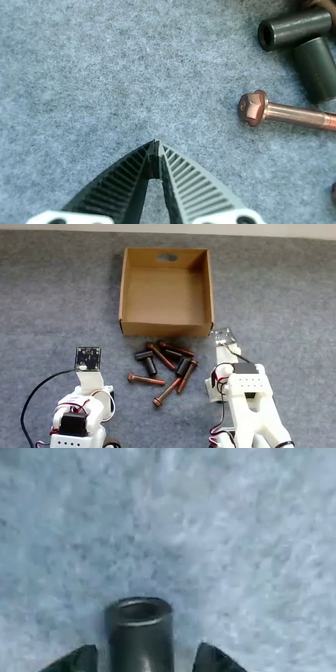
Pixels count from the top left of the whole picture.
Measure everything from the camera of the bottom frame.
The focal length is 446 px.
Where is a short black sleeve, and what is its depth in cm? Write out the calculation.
Pixel: (142, 636)
Opposite edges: (109, 666), (174, 663)
Size in pixels = √((174 − 109)² + (666 − 663)²) = 65 px
Real size ≈ 1.7 cm
Distance = focal length × real size / size in pixels = 446 × 1.7 / 65 = 11.7 cm
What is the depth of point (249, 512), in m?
0.118
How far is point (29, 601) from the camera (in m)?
0.127
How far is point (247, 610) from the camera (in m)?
0.128
